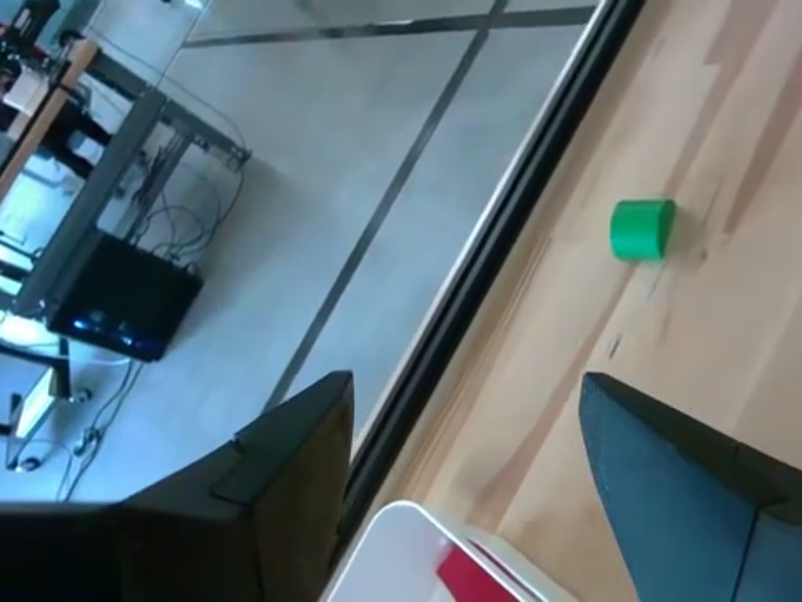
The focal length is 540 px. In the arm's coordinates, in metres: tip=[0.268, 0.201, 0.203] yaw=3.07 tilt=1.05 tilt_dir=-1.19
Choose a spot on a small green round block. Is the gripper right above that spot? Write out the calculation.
Small green round block: at (644, 218)
Spot straight below the gripper: (728, 532)
Offset right in the image ≈ 0.006 m (measured in the arm's xy plane; from this camera angle, the point appears left of the landing spot)
Offset up in the image ≈ 0.175 m
Image right, in the arm's axes = (cos(yaw), sin(yaw)) = (cos(3.07), sin(3.07)) = (-0.997, 0.072)
Image up, in the arm's axes = (-sin(yaw), cos(yaw)) = (-0.072, -0.997)
Move = offset right * image right + offset up * image up = 0.006 * (-0.997, 0.072) + 0.175 * (-0.072, -0.997) = (-0.019, -0.174) m
Goal = tip + move = (0.268, 0.201) + (-0.019, -0.174) = (0.249, 0.027) m
Distance to move = sqrt((-0.019)^2 + (-0.174)^2) = 0.175 m
Lined up (within 0.02 m)? 0.175 >= 0.02, so no
